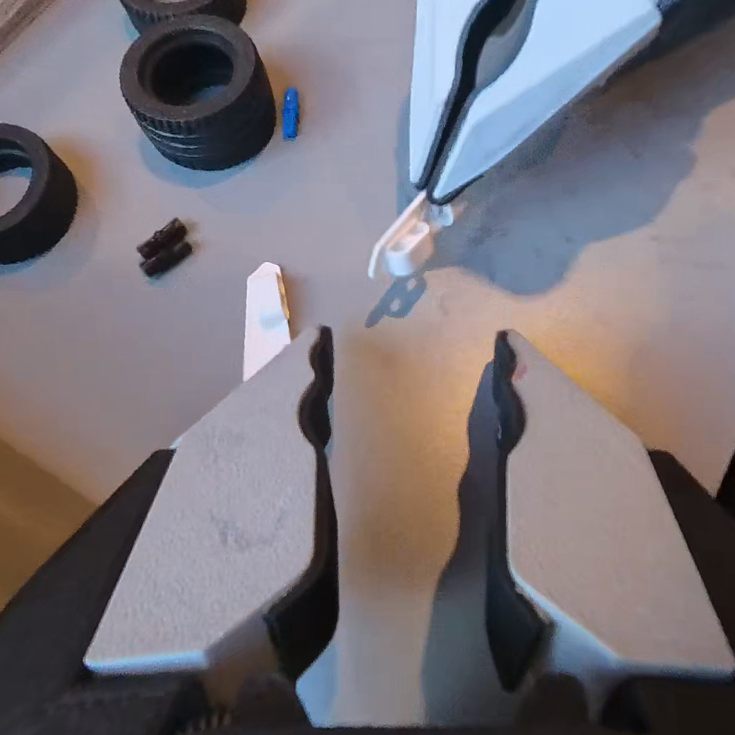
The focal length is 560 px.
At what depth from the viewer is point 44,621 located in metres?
0.069

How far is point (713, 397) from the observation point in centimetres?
15.0

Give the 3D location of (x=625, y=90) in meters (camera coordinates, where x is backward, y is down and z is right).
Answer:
(-0.187, -0.094, 0.090)

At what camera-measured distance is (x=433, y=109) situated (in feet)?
0.463

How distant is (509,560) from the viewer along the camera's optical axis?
0.072m

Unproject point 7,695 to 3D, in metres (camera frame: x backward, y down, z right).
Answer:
(-0.062, 0.035, -0.038)

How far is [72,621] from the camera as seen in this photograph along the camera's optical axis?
2.72 inches

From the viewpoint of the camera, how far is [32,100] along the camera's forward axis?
0.210 meters

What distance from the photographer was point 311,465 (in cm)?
9.0

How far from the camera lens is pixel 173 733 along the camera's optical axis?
59 mm

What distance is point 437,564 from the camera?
144 millimetres
